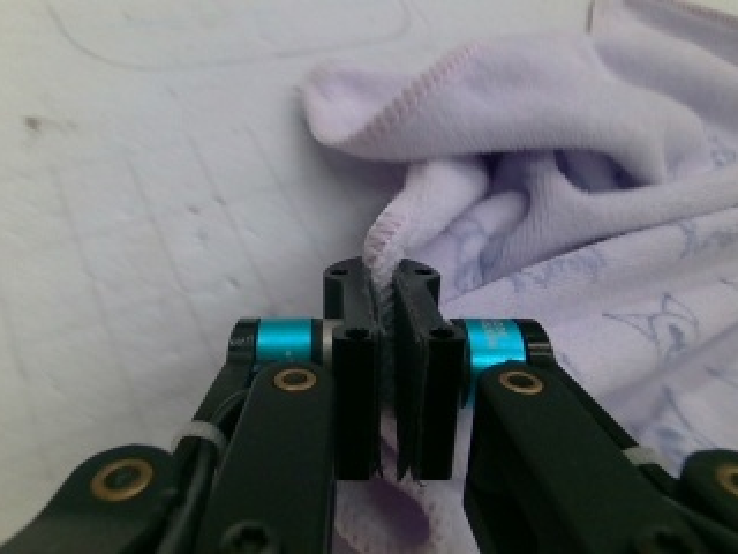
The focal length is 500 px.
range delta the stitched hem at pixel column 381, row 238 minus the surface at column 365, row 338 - 0.03 m
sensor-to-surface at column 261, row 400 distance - 0.07 m
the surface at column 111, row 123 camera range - 0.14 m
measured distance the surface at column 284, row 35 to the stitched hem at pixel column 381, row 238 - 0.12 m
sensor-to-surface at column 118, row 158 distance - 0.14 m
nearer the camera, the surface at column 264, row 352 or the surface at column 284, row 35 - the surface at column 264, row 352
